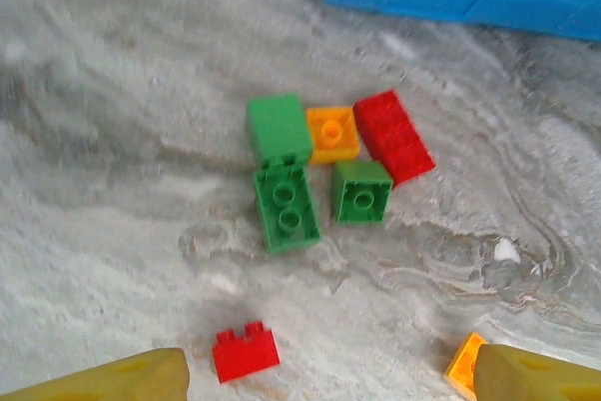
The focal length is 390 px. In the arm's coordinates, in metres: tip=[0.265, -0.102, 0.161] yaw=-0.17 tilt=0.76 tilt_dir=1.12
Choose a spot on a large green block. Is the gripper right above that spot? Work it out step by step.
Large green block: at (283, 192)
Where the gripper would land: (272, 348)
Gap right in the image ≈ 0.005 m
Gap up in the image ≈ 0.090 m
Image right, in the arm's axes = (cos(yaw), sin(yaw)) = (cos(-0.17), sin(-0.17)) = (0.986, -0.169)
Image up, in the arm's axes = (-sin(yaw), cos(yaw)) = (0.169, 0.986)
Move = gap right × image right + gap up × image up = 0.005 × (0.986, -0.169) + 0.090 × (0.169, 0.986) = (0.020, 0.088) m
Target = tip + move = (0.265, -0.102) + (0.020, 0.088) = (0.285, -0.014) m
Length of the move = √(0.020² + 0.088²) = 0.090 m
Lined up (within 0.02 m)? 0.090 ≥ 0.02, so no
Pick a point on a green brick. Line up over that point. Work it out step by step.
Green brick: at (362, 184)
Where the gripper would land: (272, 348)
Gap right in the image ≈ 0.055 m
Gap up in the image ≈ 0.098 m
Image right, in the arm's axes = (cos(yaw), sin(yaw)) = (cos(-0.17), sin(-0.17)) = (0.986, -0.169)
Image up, in the arm's axes = (-sin(yaw), cos(yaw)) = (0.169, 0.986)
Move = gap right × image right + gap up × image up = 0.055 × (0.986, -0.169) + 0.098 × (0.169, 0.986) = (0.071, 0.087) m
Target = tip + move = (0.265, -0.102) + (0.071, 0.087) = (0.336, -0.015) m
Length of the move = √(0.071² + 0.087²) = 0.112 m
Lined up already (within 0.02 m)? 0.112 ≥ 0.02, so no
